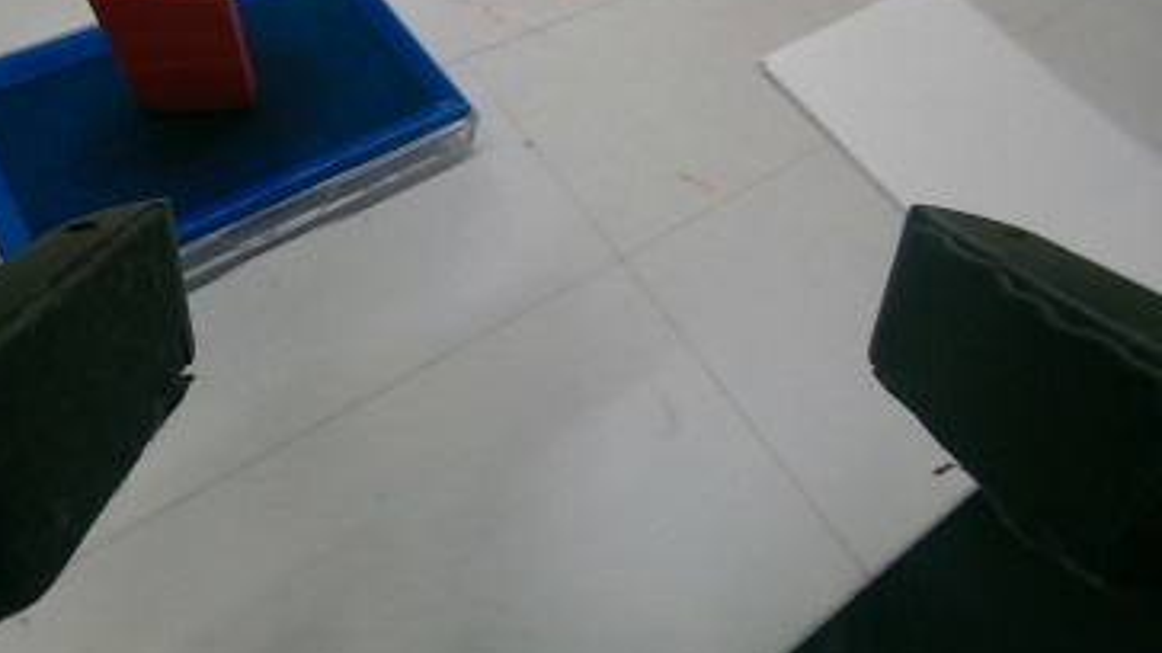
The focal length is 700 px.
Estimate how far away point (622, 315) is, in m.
0.20
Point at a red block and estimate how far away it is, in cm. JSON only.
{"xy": [161, 4], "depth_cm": 16.9}
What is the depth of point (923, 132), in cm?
25.0
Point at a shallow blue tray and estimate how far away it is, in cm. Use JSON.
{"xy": [65, 155], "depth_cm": 19.2}
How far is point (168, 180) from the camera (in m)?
0.19
